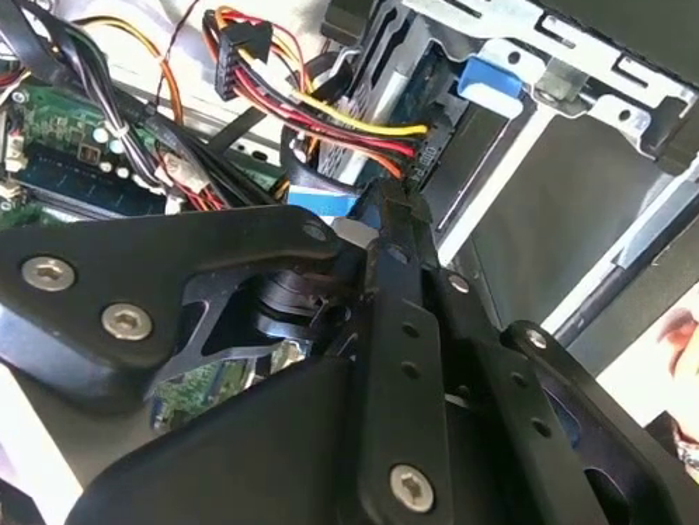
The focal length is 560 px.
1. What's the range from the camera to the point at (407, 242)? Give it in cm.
Approximately 13.3 cm.
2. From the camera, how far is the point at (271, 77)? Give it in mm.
The depth is 156 mm.
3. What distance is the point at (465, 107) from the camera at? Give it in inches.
Estimated at 5.9 in.
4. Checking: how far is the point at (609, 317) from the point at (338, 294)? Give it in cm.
I get 10.1 cm.
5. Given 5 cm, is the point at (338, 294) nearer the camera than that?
No
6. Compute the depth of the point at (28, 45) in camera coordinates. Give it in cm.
17.1 cm from the camera.
